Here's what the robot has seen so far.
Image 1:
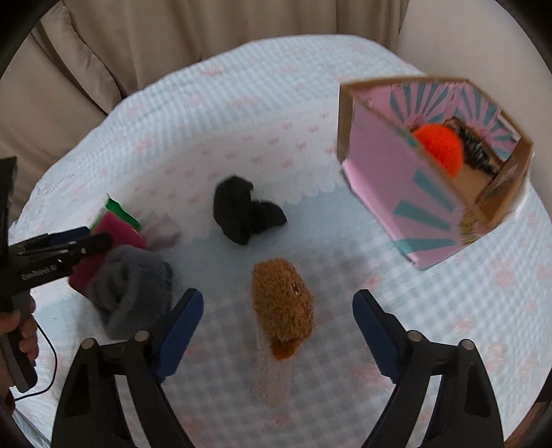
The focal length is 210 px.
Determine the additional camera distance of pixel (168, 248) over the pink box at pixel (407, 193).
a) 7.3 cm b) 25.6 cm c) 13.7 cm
a
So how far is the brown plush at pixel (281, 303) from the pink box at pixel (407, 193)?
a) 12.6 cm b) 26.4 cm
a
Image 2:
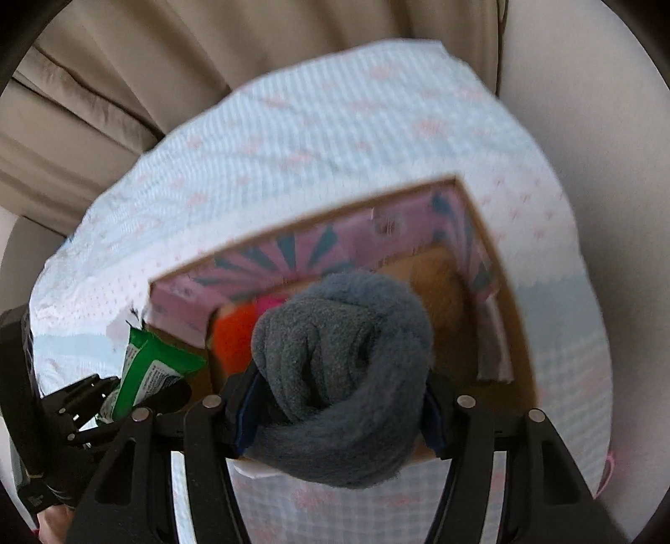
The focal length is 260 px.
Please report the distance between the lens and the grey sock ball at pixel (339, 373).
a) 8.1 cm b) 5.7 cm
a
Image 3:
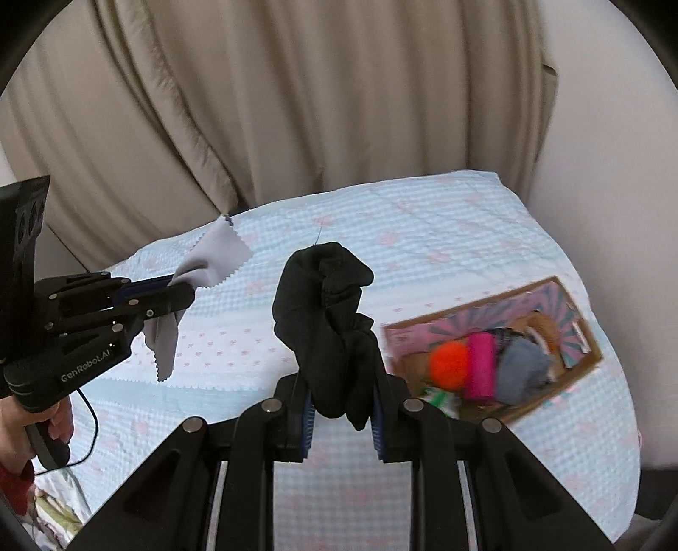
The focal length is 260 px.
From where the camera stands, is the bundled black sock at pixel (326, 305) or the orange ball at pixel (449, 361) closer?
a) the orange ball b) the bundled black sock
b
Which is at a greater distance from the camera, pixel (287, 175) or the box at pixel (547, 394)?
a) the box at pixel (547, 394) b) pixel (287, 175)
b
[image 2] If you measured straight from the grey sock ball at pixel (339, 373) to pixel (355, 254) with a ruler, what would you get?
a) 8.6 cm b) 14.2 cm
b
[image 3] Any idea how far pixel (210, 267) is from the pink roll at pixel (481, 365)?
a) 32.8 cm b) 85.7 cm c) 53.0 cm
a
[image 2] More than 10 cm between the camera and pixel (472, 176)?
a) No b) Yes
b
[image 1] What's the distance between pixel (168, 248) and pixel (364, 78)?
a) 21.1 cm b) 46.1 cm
b
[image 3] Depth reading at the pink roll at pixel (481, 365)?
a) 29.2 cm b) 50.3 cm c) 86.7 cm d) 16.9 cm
a
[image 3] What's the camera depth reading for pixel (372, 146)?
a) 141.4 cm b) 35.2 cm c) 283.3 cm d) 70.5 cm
d
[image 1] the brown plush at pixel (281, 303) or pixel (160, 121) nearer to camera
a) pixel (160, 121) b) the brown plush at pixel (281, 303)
b
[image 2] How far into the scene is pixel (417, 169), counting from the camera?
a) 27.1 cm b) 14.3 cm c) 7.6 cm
a
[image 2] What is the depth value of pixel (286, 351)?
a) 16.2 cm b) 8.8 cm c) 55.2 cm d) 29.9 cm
b
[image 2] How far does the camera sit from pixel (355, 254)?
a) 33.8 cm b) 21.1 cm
b
